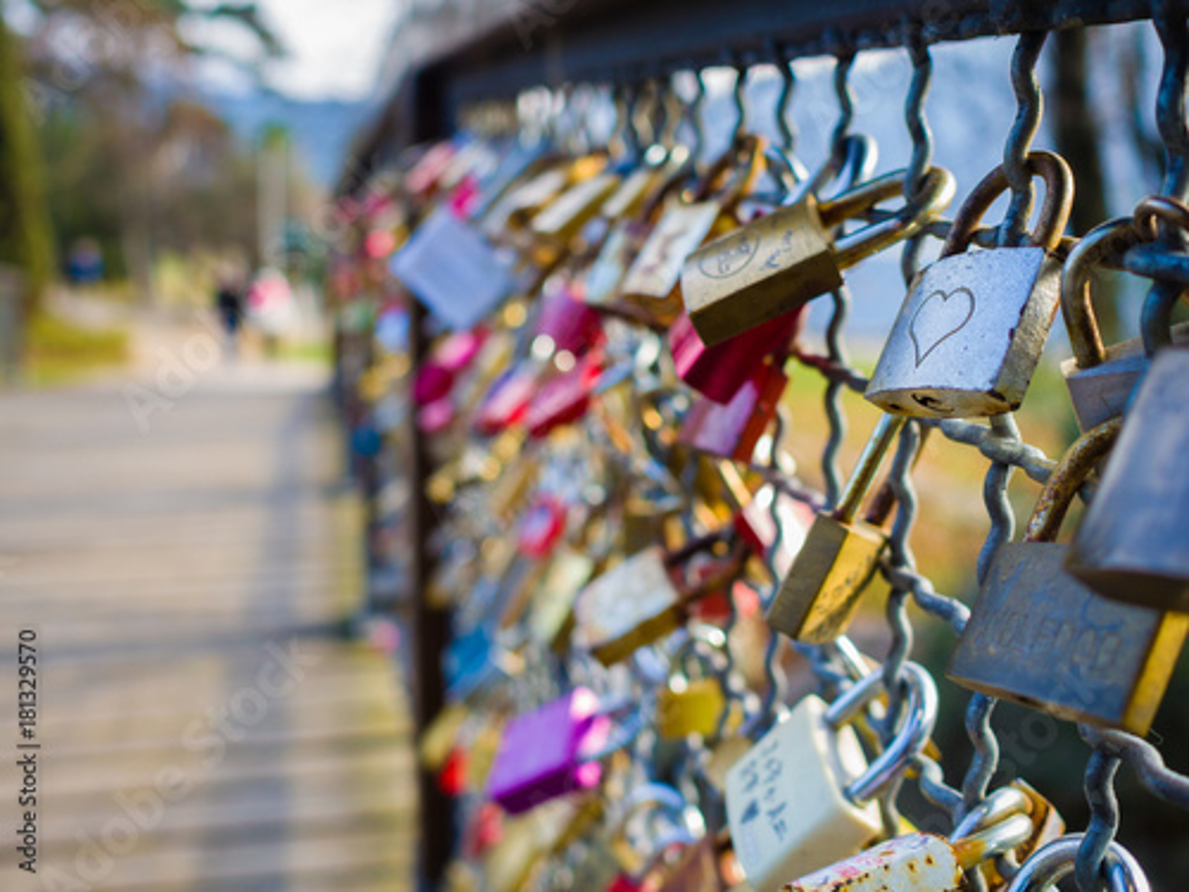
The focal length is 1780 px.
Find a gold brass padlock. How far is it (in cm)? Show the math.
Pixel: (797, 255)
Opposite edges: (686, 308), (952, 179)
Size in pixels = √((952 − 686)² + (308 − 179)²) = 296 px
Actual size ≈ 6.9 cm
Distance = focal length × actual size ÷ size in pixels = 1780 × 6.9 ÷ 296 = 41.5 cm
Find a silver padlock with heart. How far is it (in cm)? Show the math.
Pixel: (978, 312)
Opposite edges: (919, 415), (1064, 162)
Size in pixels = √((1064 − 919)² + (415 − 162)²) = 292 px
Actual size ≈ 5.7 cm
Distance = focal length × actual size ÷ size in pixels = 1780 × 5.7 ÷ 292 = 34.7 cm
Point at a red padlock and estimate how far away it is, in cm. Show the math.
Pixel: (728, 355)
Opposite edges: (676, 367), (800, 329)
Size in pixels = √((800 − 676)² + (367 − 329)²) = 130 px
Actual size ≈ 3.3 cm
Distance = focal length × actual size ÷ size in pixels = 1780 × 3.3 ÷ 130 = 45.2 cm
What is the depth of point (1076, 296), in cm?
34.0
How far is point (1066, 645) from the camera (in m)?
0.329
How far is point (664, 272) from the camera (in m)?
0.476
